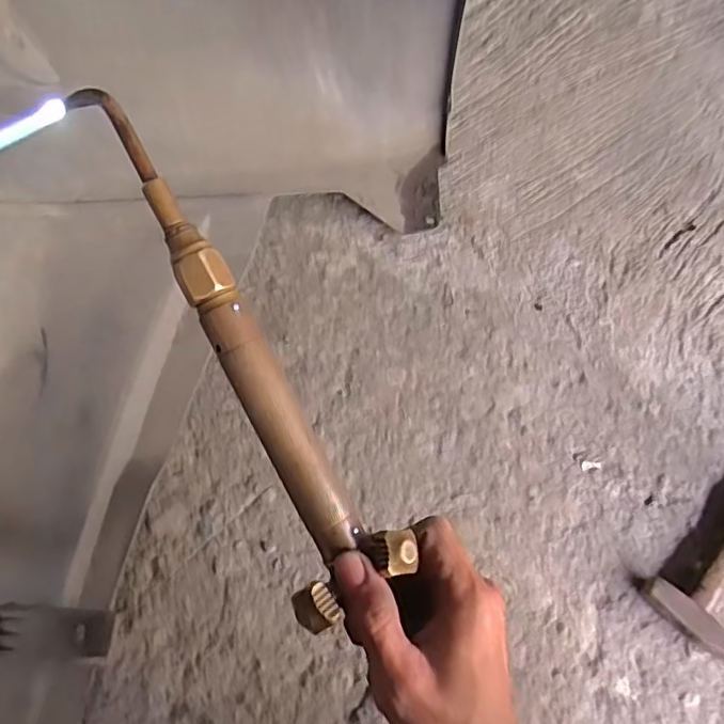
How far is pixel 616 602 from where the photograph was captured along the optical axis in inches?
21.02

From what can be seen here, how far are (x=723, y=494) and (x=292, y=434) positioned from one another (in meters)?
0.46

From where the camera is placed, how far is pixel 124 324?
1.947 ft

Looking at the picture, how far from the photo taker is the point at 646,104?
783mm

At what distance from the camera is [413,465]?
575mm

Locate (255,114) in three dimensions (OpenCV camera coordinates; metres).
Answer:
(-0.111, -0.259, 0.632)

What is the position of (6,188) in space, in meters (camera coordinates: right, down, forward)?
(-0.351, -0.172, 0.597)

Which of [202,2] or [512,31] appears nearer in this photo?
[202,2]

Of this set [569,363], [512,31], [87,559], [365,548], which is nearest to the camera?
[365,548]

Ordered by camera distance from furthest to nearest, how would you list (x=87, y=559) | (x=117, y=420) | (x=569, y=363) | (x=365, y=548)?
(x=569, y=363)
(x=117, y=420)
(x=87, y=559)
(x=365, y=548)

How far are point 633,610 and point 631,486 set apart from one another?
11.2 cm

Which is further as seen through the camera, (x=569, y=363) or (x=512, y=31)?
(x=512, y=31)

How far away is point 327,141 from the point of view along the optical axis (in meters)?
0.66

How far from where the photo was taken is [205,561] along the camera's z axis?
0.53 m

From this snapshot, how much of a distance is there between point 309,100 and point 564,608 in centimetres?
55.1

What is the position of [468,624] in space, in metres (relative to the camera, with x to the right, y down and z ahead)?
(0.052, 0.129, 0.298)

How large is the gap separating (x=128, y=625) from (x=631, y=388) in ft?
1.73

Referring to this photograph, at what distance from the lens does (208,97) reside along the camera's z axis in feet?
2.02

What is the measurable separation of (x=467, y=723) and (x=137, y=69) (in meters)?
0.61

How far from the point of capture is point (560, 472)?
580 millimetres

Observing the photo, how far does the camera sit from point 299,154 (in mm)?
668

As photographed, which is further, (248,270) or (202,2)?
(248,270)

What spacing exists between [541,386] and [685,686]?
0.28 m
